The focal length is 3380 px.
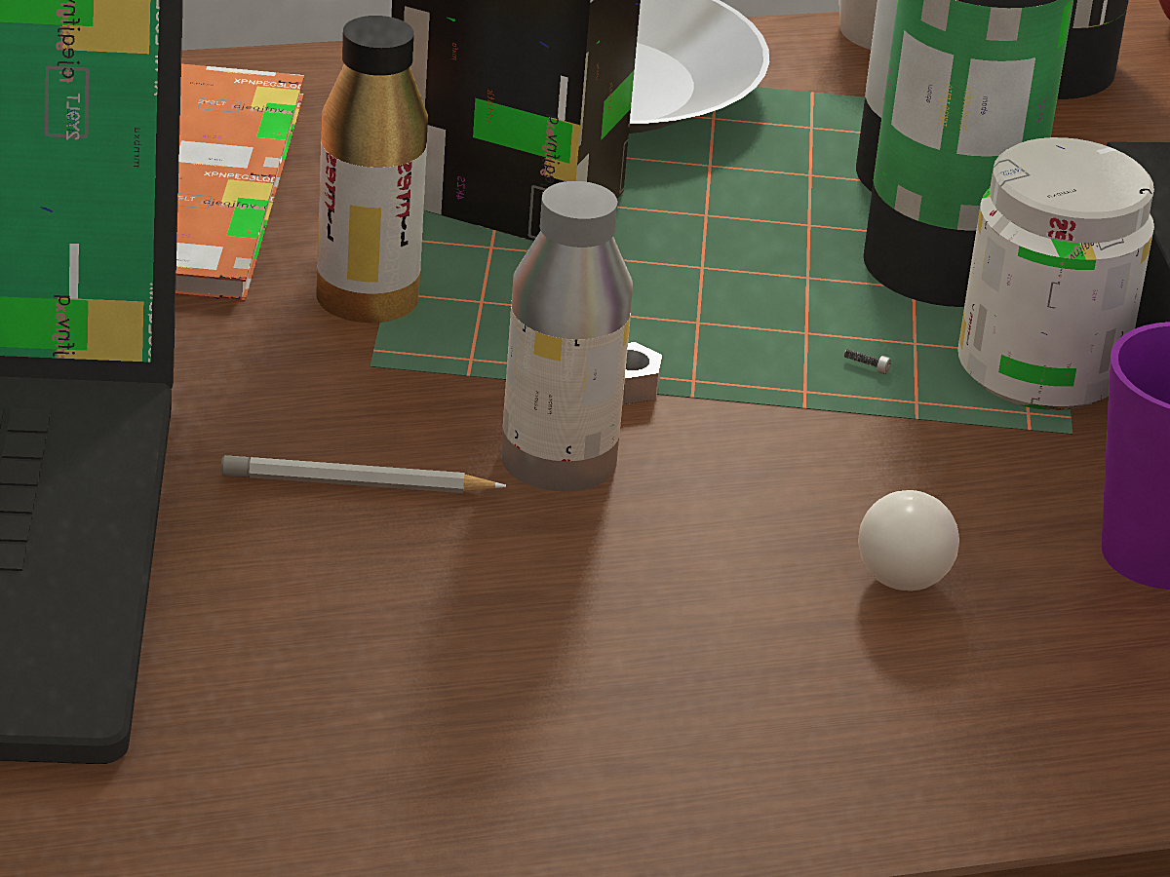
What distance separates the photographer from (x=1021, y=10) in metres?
1.446

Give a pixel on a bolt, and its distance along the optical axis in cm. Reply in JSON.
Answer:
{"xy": [874, 362], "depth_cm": 147.4}

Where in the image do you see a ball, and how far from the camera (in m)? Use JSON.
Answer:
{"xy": [909, 540], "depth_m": 1.317}

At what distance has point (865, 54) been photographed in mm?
1731

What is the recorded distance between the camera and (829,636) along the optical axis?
131.3cm

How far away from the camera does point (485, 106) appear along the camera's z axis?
152.2 centimetres

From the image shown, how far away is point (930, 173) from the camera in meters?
1.494

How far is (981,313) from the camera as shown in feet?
4.756

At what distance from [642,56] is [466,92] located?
0.201 metres

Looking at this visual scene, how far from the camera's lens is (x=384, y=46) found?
4.645 ft

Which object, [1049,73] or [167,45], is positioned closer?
[167,45]

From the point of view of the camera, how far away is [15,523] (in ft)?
4.314

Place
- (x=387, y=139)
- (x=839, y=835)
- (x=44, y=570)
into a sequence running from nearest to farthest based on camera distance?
(x=839, y=835) < (x=44, y=570) < (x=387, y=139)

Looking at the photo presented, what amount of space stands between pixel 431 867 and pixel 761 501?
0.270 meters

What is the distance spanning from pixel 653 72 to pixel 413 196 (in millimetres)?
268

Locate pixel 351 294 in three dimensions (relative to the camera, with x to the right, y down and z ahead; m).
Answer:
(-0.102, -0.063, 1.473)

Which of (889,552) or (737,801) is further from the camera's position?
(889,552)

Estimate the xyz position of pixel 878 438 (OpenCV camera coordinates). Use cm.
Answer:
(12.5, 0.0, 143.3)

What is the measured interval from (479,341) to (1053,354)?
248 millimetres
